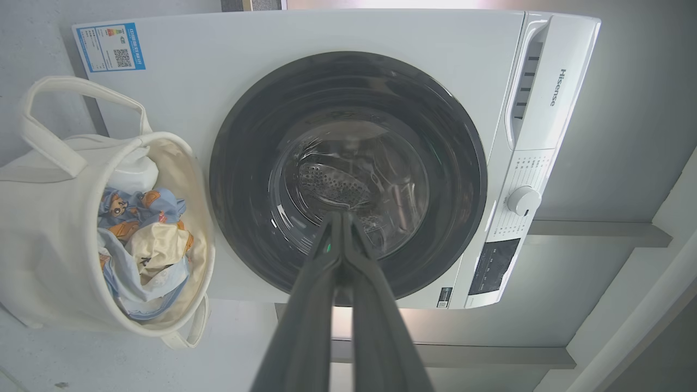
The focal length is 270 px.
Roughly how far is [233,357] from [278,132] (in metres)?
1.140

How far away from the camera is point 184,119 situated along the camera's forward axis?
465 millimetres

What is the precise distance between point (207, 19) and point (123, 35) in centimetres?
14.6

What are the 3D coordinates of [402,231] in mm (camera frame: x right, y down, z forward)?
(117, 88, 563)

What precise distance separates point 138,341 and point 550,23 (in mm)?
1027

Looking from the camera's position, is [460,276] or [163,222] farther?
[460,276]

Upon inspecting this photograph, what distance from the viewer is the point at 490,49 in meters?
0.389

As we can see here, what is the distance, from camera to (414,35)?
1.274 ft

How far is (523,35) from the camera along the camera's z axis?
393mm

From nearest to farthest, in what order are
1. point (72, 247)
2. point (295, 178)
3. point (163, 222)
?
1. point (72, 247)
2. point (163, 222)
3. point (295, 178)

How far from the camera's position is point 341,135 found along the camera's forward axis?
19.09 inches

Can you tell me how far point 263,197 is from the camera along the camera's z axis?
1.679 ft

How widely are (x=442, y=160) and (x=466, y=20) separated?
215 millimetres

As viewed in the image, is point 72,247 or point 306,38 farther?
point 306,38

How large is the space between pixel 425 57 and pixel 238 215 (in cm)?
41.6

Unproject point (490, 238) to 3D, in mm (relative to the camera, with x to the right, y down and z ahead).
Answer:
(306, 104, 564)

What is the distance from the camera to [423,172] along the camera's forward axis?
1.641 feet

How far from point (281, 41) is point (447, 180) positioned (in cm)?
36.1

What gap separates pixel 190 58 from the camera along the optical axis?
16.57 inches

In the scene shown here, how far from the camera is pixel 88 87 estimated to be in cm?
32.8

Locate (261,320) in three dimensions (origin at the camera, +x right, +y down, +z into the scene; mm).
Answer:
(-469, 727, 1480)

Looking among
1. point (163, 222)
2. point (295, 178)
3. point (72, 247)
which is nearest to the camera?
point (72, 247)

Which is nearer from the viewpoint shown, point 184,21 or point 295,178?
point 184,21
